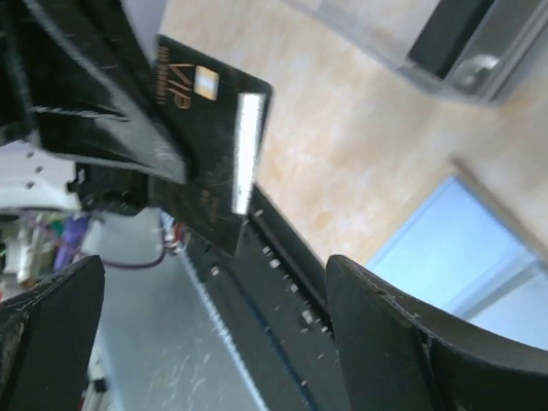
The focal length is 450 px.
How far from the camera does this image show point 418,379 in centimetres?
8.3

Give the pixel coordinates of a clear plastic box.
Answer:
[407,38]

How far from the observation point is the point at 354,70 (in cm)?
36.6

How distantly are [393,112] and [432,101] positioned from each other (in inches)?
1.23

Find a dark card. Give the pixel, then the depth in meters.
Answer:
(464,4), 0.258 meters

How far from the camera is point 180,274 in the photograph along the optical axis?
0.583m

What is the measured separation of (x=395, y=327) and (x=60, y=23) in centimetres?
16.3

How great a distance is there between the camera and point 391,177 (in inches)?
13.22

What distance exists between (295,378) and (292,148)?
8.28 inches

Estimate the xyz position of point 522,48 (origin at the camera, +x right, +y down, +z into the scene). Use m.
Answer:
(0.138, -0.088, 0.261)

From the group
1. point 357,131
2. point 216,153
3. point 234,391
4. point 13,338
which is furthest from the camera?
point 234,391

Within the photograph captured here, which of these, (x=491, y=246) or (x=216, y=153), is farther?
(x=491, y=246)

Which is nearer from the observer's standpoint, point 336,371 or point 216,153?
point 216,153

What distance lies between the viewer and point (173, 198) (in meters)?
0.204

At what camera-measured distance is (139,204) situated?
50.3 centimetres

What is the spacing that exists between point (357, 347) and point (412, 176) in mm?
224

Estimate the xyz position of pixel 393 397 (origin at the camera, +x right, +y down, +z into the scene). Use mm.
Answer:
(24, 40, 95)

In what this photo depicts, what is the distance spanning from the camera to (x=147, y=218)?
68.4cm

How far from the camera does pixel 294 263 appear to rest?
416 millimetres
